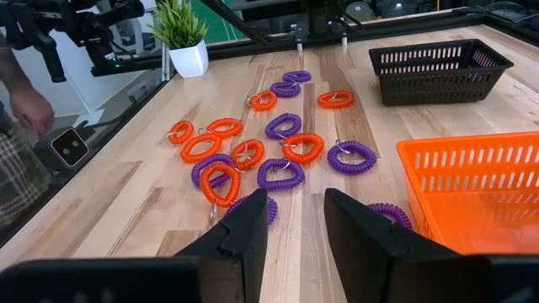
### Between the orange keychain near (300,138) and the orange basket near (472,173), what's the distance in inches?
About 7.3 in

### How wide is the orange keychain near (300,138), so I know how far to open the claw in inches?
About 1.9 in

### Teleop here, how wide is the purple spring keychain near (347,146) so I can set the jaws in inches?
About 2.0 in

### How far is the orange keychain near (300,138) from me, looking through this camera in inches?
About 13.8 in

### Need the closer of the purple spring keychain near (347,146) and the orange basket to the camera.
The orange basket

